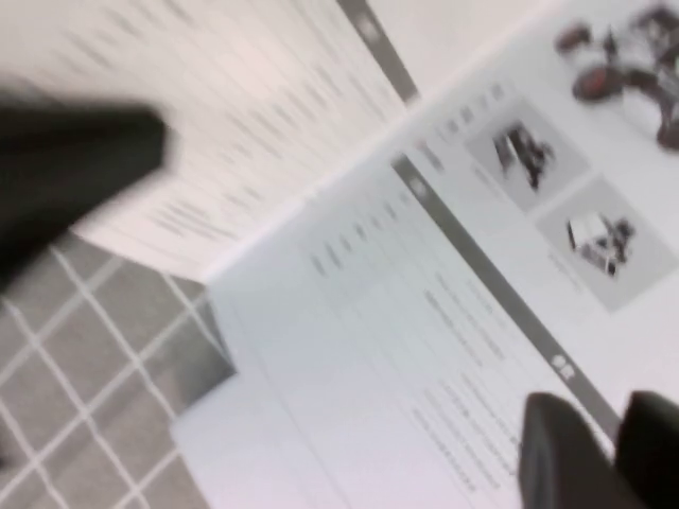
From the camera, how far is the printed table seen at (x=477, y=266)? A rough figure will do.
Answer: 0.25 m
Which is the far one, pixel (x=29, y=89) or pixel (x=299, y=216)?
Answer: pixel (x=299, y=216)
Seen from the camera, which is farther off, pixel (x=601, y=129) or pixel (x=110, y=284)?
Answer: pixel (x=110, y=284)
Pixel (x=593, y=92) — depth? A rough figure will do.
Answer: 0.25 m
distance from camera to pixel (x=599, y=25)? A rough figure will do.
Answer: 0.25 m
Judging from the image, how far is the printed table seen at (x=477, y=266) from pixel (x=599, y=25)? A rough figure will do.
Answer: 0.10 m
